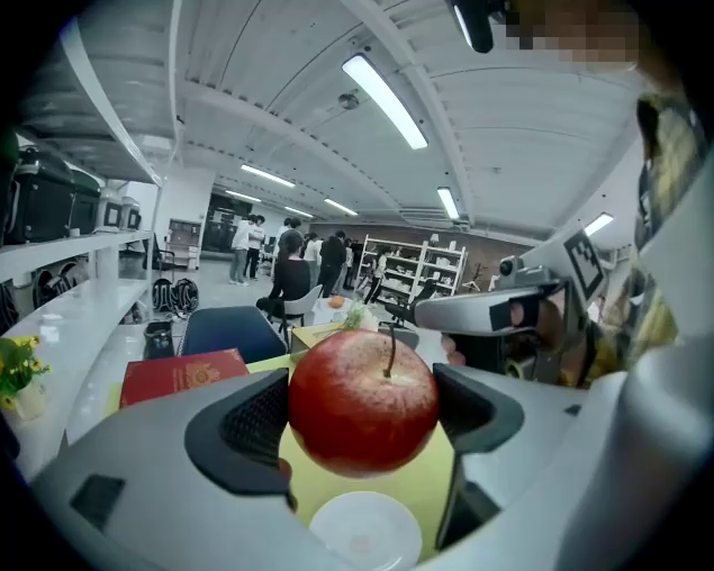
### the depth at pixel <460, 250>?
13.2 ft.

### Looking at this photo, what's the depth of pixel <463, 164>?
6.5 ft.

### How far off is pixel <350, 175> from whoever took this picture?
9.9 ft.

